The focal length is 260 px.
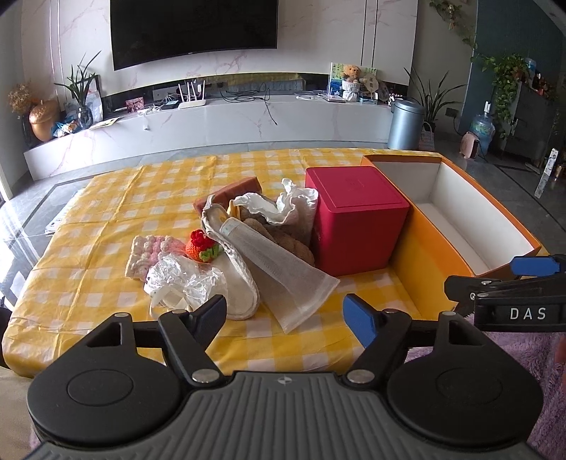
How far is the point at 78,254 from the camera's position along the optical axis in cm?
39.2

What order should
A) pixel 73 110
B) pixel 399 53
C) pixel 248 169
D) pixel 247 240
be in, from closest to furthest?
pixel 247 240 → pixel 248 169 → pixel 73 110 → pixel 399 53

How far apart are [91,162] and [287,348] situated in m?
2.12

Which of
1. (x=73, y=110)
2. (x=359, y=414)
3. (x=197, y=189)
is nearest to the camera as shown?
(x=359, y=414)

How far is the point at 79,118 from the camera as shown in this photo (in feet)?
4.65

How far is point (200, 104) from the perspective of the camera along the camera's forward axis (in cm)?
159.7

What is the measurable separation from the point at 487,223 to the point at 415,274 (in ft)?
0.70

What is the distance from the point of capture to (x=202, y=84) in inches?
65.20

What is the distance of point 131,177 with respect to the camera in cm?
61.1

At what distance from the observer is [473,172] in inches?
68.25

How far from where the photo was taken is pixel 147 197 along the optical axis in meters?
0.54

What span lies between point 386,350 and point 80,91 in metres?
2.32

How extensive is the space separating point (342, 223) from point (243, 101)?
1656mm

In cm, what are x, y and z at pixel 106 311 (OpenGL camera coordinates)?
(-26.2, -10.8, -31.3)

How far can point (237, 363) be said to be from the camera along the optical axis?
0.918 feet

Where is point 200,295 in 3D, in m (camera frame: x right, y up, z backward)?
(-0.098, -0.068, -0.293)

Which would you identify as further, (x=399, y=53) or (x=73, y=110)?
(x=399, y=53)

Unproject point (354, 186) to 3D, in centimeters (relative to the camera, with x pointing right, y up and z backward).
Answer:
(9.7, 7.1, -35.6)

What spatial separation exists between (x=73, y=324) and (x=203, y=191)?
377mm

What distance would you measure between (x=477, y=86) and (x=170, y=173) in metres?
2.94

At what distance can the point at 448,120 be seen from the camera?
7.021 ft

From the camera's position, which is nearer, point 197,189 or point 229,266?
point 229,266

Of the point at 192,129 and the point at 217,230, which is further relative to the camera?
the point at 192,129
